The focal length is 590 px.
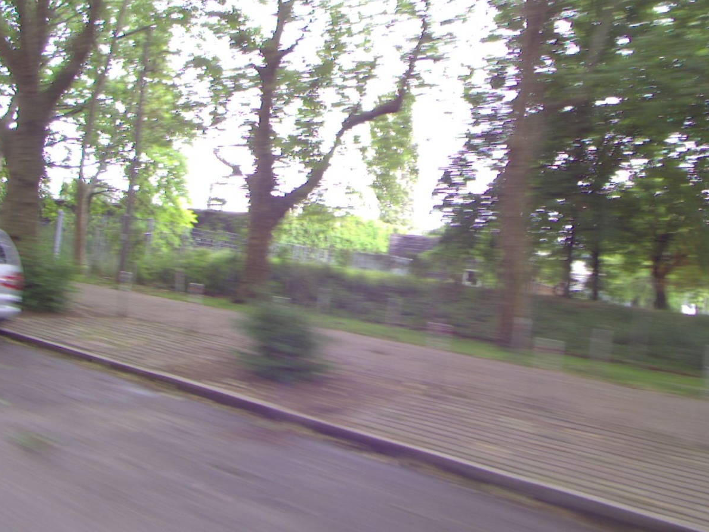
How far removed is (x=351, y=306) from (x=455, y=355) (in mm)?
6745

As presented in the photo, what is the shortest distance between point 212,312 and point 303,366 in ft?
26.5

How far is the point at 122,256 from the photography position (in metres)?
21.1

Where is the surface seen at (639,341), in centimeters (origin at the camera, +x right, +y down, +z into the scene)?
(643, 164, 1316)

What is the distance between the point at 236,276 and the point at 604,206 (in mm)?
12559

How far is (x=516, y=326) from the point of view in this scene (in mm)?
13446

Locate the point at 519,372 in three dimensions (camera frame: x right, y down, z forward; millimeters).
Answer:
(3108, 1934, 11026)

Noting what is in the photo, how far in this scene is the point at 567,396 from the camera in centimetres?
913

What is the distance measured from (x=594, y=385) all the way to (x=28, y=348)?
370 inches

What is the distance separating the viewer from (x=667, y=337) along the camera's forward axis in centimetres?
1426

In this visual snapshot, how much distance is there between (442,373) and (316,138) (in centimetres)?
441

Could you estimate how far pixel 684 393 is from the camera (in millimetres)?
10529

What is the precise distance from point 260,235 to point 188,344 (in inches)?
313

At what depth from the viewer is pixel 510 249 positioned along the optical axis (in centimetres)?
1356

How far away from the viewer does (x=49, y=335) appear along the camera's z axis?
9.50 m

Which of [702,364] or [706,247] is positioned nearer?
[702,364]

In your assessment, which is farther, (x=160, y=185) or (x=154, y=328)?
(x=160, y=185)

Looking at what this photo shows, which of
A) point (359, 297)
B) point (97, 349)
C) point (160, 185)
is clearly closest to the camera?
point (97, 349)

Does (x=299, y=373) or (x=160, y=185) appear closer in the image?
(x=299, y=373)

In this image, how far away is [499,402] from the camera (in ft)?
26.4

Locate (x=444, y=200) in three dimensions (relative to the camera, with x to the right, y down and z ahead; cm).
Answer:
(359, -252, 2350)

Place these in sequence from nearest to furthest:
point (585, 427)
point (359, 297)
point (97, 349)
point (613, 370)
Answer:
point (585, 427)
point (97, 349)
point (613, 370)
point (359, 297)

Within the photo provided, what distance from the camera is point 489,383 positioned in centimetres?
954
